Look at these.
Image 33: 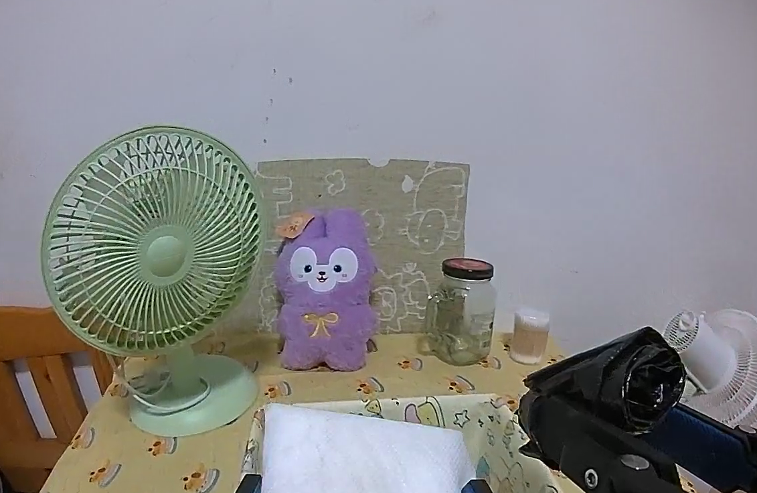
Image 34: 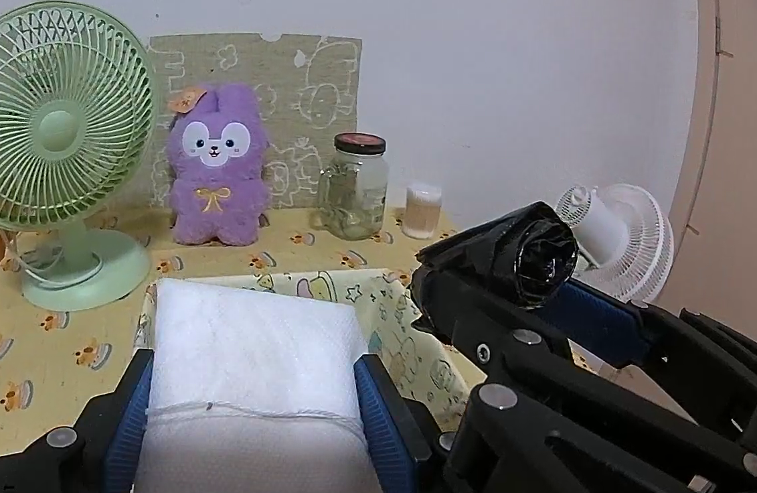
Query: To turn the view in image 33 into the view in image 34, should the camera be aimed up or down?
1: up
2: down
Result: 2: down
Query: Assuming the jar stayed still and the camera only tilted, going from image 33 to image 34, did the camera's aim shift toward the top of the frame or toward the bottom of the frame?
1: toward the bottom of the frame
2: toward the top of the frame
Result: 1: toward the bottom of the frame
